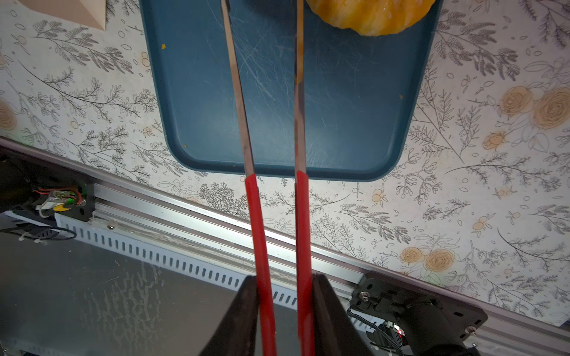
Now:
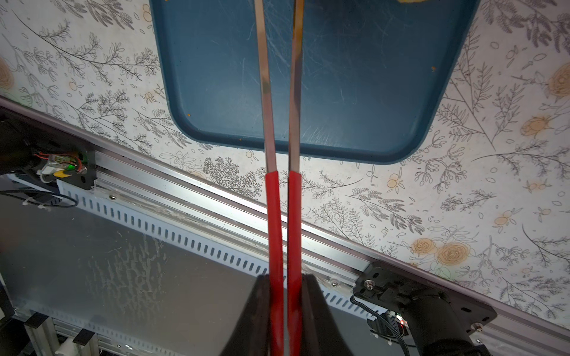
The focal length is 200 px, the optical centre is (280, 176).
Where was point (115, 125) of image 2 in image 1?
[115, 159]
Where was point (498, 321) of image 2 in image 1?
[490, 323]
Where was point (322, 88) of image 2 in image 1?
[306, 117]
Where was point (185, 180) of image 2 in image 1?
[182, 206]
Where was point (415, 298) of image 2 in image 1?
[409, 306]
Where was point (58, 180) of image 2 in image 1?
[56, 213]
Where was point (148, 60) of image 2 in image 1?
[147, 99]
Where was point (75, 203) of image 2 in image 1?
[73, 235]
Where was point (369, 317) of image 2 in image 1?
[367, 329]
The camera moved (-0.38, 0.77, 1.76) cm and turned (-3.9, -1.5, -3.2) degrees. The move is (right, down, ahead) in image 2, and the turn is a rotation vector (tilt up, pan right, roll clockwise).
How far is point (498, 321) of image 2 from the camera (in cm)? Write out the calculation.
In image 1: (490, 323)
Lens distortion: small, but non-square pixels can throw off triangulation
Depth ≈ 30.7 cm
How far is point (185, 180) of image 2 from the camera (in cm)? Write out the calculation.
In image 1: (182, 206)
Lens distortion: small
Without the rotation = (182, 206) rotated by (3.9, 1.5, 3.2) degrees = (188, 187)
Disparity in y = 187 - 180 = 7 px, too small to triangulate
Depth ≈ 27.5 cm
